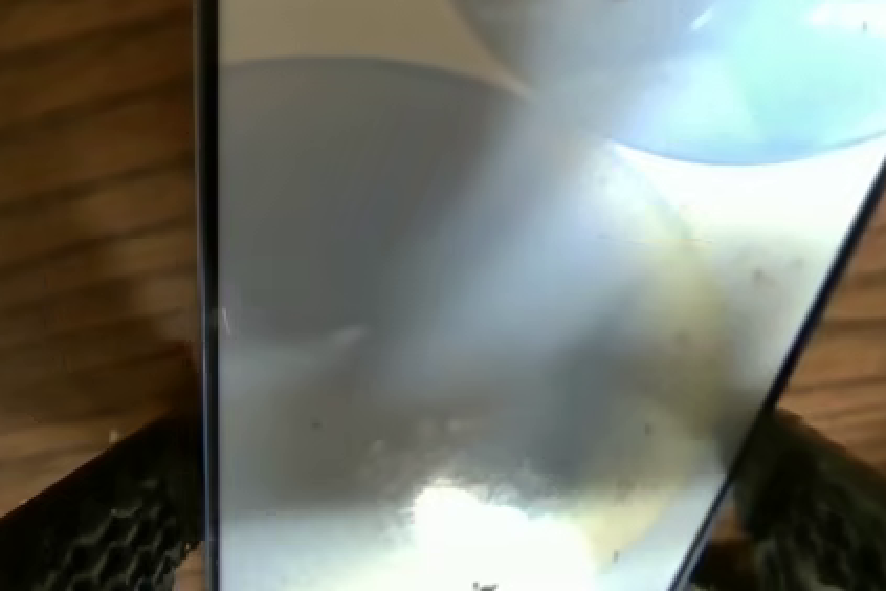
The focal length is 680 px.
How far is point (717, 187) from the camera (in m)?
0.077
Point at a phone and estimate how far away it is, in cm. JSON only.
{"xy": [562, 101], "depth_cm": 7.1}
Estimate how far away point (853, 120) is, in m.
0.075
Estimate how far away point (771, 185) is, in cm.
7.8
